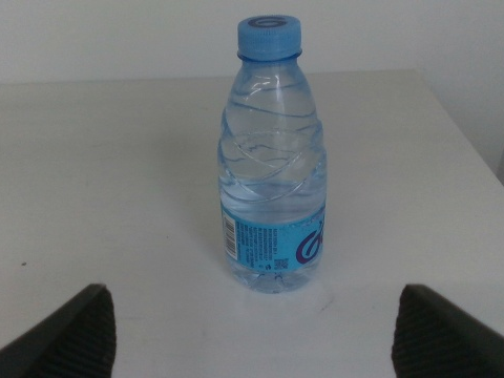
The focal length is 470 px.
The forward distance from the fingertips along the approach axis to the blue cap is 13.3 cm.
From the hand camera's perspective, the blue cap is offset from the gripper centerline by 6.2 cm up.
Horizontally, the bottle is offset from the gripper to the right.
